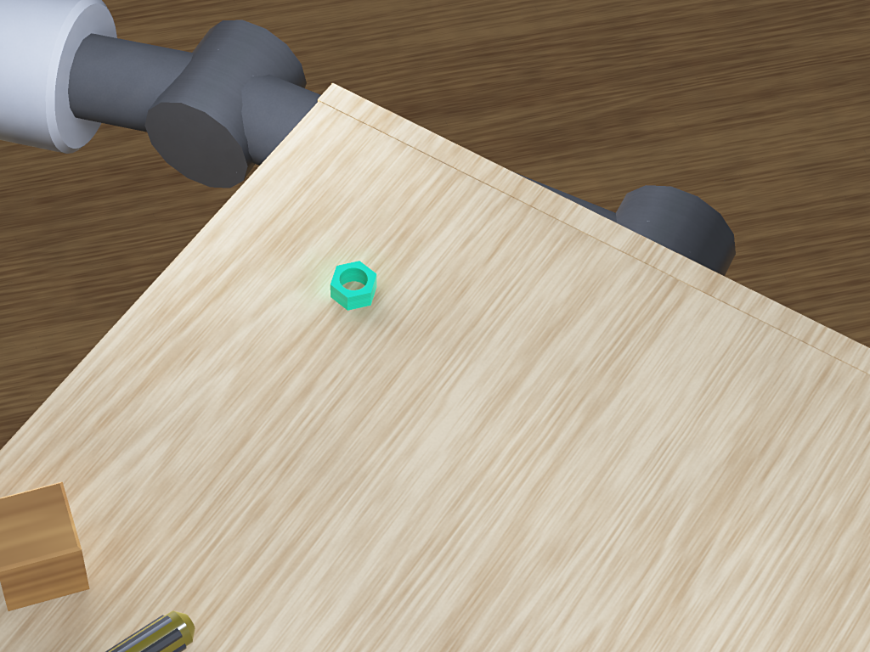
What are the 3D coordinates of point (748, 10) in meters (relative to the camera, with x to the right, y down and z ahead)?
(0.413, -0.415, 2.891)

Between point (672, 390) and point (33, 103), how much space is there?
17.38 inches

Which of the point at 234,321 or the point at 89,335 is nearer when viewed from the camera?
the point at 234,321

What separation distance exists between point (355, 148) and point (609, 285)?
0.317ft

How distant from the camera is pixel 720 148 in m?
2.746

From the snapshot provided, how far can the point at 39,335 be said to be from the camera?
2.544m

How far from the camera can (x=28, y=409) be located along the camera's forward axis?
248.3cm

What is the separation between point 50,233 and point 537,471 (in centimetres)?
206.2

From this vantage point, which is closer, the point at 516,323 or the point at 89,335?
the point at 516,323

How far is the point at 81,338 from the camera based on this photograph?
8.346 feet

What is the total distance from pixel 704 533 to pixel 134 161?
2.143 m

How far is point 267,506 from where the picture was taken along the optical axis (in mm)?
628

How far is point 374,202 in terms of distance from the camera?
0.696 m

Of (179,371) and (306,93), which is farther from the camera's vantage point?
(306,93)

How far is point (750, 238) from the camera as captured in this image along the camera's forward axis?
266.0 cm

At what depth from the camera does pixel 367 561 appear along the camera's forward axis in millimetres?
618

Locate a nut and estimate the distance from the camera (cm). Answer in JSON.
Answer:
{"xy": [353, 275], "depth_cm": 67.5}

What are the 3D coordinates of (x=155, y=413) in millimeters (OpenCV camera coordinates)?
(-82, 26, 646)
